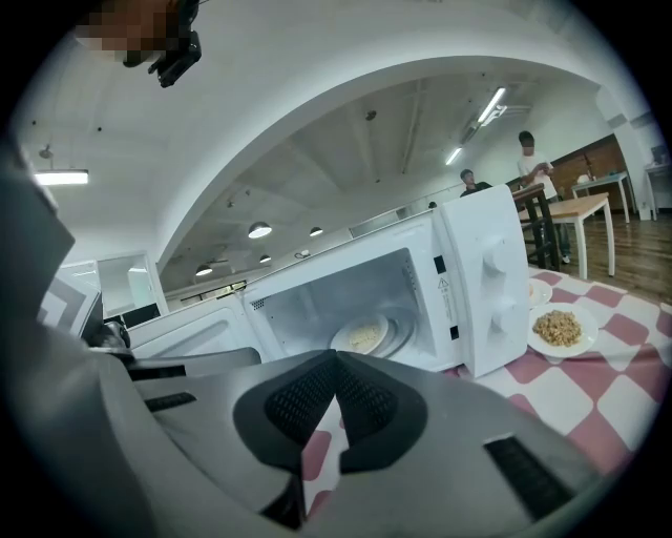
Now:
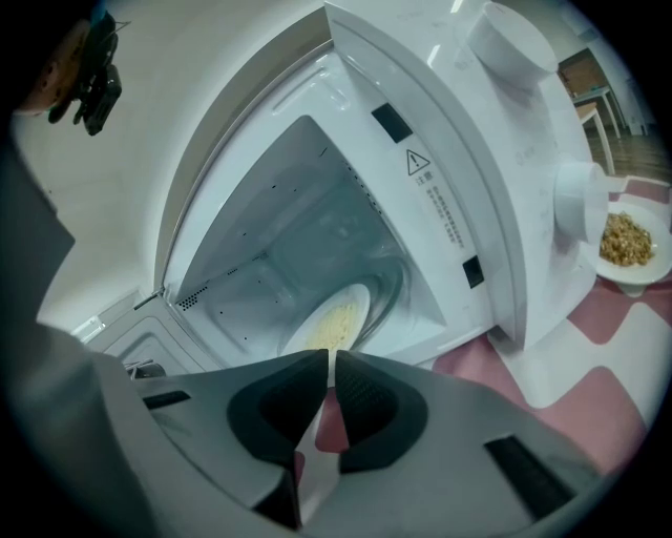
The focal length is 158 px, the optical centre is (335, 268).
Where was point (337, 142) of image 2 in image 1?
[415, 265]
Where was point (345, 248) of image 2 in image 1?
[373, 293]
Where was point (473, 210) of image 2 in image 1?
[459, 308]
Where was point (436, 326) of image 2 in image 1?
[431, 357]
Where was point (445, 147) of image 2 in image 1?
[455, 283]
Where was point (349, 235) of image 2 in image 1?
[378, 285]
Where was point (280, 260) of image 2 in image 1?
[318, 286]
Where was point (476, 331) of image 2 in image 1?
[452, 363]
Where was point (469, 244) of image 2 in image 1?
[455, 320]
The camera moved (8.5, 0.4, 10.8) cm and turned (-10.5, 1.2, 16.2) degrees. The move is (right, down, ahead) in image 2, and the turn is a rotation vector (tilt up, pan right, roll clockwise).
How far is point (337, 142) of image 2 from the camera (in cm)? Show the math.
In image 1: (415, 265)
Lens distortion: too large to triangulate
Estimated depth ≈ 7.1 cm
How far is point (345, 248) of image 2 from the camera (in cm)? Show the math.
In image 1: (373, 293)
Lens distortion: small
With the camera's turn undone = (373, 293) rotated by (10.5, -1.2, -16.2) degrees = (371, 253)
Shift in x = 371 - 345 = 26 px
Pixels from centre = 371 - 335 = 36 px
Depth = (focal length * move right - pixels from centre * move ahead) / shift = (158 * 8.5 - 36 * 10.8) / 26 = (1343 - 388.8) / 26 = 954.2 / 26 = 36.7 cm
